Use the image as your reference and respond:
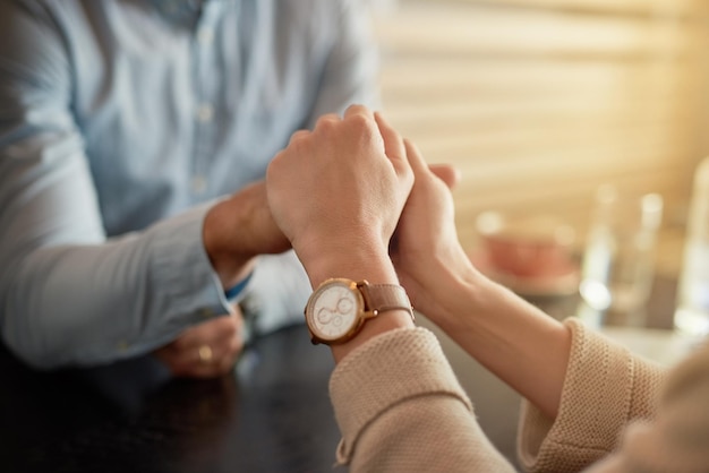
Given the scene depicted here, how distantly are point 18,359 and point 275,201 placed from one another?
46 centimetres

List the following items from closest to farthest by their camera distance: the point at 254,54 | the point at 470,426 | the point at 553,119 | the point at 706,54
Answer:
the point at 470,426
the point at 254,54
the point at 553,119
the point at 706,54

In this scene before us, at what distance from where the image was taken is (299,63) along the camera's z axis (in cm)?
120

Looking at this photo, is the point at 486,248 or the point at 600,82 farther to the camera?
the point at 600,82

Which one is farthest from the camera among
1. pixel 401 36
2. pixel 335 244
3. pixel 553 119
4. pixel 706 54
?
pixel 706 54

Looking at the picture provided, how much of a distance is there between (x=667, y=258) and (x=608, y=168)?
36 cm

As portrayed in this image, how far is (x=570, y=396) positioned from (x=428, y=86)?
137cm

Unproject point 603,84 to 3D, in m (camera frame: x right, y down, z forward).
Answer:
(0.82, -0.50, 2.51)

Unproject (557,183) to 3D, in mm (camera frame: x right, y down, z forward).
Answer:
(645, -167, 2426)

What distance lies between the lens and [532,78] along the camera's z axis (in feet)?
7.28

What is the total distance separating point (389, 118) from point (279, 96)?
656 mm

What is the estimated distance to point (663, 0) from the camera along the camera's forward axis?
2.67 metres

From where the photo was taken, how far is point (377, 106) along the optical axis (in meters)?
1.52

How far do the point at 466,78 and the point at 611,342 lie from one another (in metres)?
1.45

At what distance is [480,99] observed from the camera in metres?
2.07

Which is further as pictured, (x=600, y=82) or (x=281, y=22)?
(x=600, y=82)

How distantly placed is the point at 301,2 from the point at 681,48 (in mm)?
2110

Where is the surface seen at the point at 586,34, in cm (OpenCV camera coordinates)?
(72, -63, 238)

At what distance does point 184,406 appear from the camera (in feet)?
2.50

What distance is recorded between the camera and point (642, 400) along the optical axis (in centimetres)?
60

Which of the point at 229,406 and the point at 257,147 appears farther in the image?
the point at 257,147

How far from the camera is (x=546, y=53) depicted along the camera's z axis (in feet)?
7.39

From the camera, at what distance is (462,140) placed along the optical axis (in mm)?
2043
